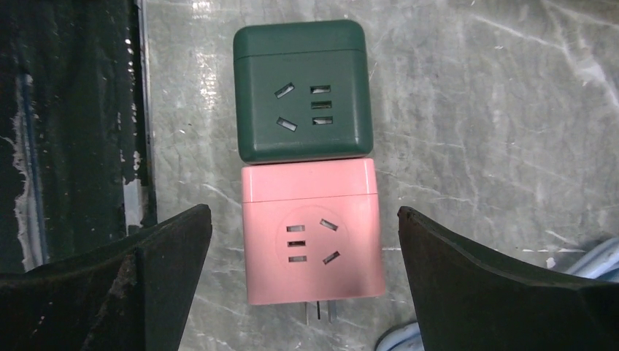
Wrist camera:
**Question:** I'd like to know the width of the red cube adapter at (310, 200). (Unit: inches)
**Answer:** 2.2

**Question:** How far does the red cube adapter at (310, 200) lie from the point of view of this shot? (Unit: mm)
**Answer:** 133

